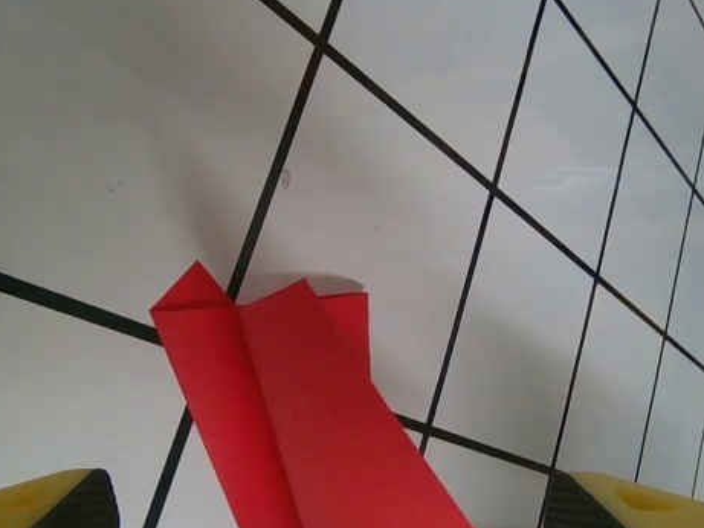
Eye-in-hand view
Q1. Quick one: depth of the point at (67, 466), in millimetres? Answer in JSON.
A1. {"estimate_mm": 138}

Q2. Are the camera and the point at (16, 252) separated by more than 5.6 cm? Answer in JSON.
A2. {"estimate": true}

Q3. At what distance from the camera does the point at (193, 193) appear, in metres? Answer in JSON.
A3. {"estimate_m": 0.159}

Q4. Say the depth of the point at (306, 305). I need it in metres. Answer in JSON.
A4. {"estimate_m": 0.177}

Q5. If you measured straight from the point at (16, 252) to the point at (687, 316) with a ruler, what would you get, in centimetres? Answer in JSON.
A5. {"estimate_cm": 40.4}

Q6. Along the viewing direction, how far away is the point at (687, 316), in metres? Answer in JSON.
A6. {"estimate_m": 0.404}

